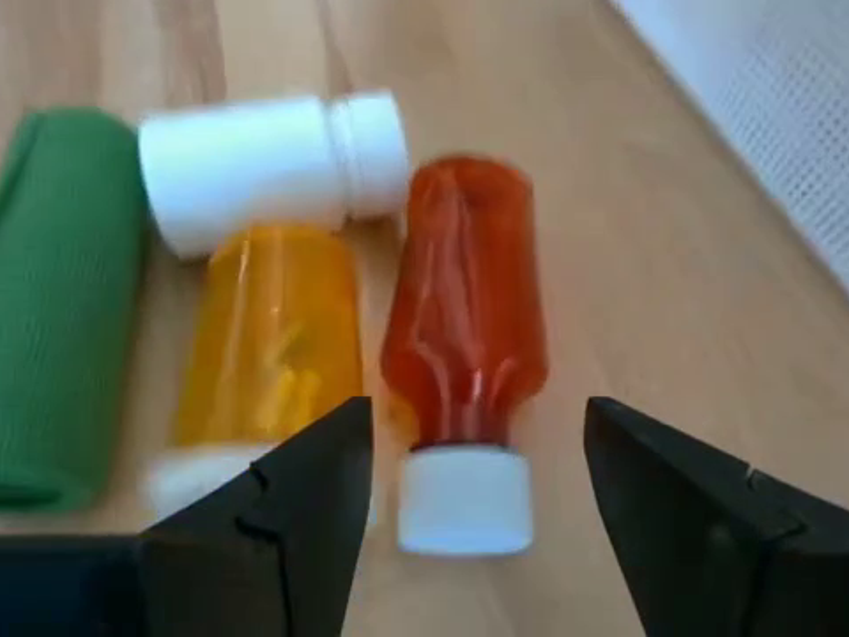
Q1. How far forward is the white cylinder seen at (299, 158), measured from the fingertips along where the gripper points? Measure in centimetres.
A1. About 5.6 cm

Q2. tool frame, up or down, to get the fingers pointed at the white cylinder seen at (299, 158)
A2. Up

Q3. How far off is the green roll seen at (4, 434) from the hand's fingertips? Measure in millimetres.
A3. About 94 mm

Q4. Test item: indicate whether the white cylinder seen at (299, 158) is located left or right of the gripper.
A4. Left

